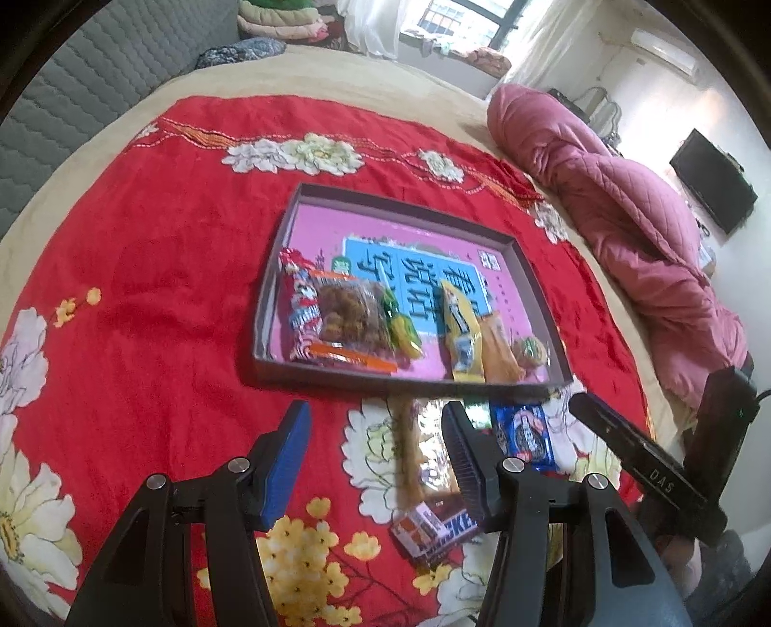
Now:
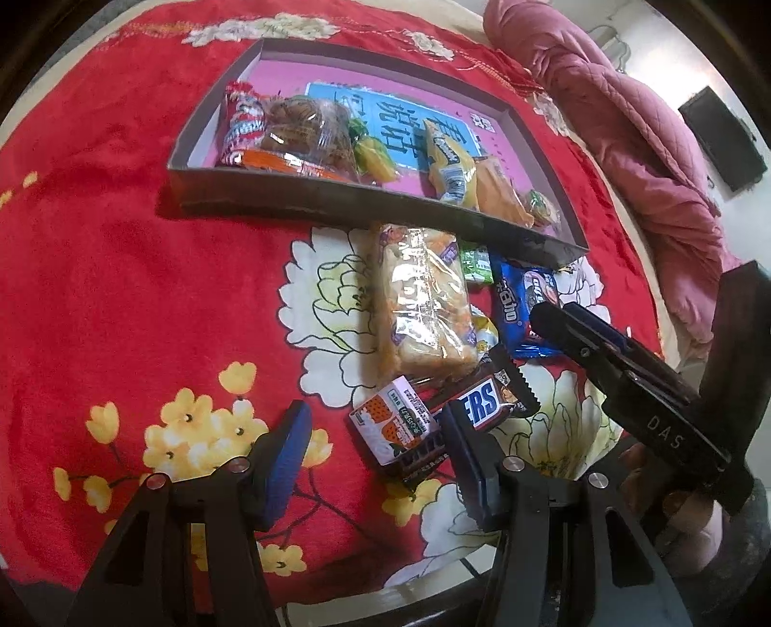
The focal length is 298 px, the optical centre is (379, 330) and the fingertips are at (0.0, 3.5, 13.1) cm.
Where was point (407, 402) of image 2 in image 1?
[425, 519]
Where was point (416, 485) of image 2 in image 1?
[435, 568]
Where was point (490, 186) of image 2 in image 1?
[492, 345]
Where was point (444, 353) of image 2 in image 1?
[452, 489]
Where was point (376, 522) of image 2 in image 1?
[408, 592]
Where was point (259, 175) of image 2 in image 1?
[326, 372]
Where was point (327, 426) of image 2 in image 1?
[377, 535]
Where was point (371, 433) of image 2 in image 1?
[405, 538]
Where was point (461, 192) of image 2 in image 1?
[470, 361]
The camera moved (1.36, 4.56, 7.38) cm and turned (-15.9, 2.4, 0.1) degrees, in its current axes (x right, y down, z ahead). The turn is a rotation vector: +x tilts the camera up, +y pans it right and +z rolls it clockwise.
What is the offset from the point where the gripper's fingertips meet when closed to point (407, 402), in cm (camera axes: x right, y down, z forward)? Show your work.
Same point in image 1: (425, 519)
Lens distortion: too large to triangulate
Depth by eye ≈ 11.7 cm
Right of the camera = (x − centre x) × depth / focal length = (407 − 379) × 11.7 / 298 = 1.1 cm
Down from the camera = (y − centre y) × depth / focal length = (402 − 330) × 11.7 / 298 = 2.8 cm
Offset = (right, down, depth) − fingertips = (1.1, 2.8, 11.7) − (0.0, 3.5, 13.1) = (1.1, -0.7, -1.4) cm
Between the fingers? yes
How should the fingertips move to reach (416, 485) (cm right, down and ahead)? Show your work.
Same point in image 1: (435, 568)
Lens distortion: too large to triangulate
Depth by eye ≈ 12.0 cm
Right of the camera ≈ 1.6 cm
Down from the camera ≈ 7.0 cm
Offset = (right, down, depth) − fingertips = (1.6, 7.0, 12.0) − (0.0, 3.5, 13.1) = (1.6, 3.5, -1.1) cm
Between the fingers? no
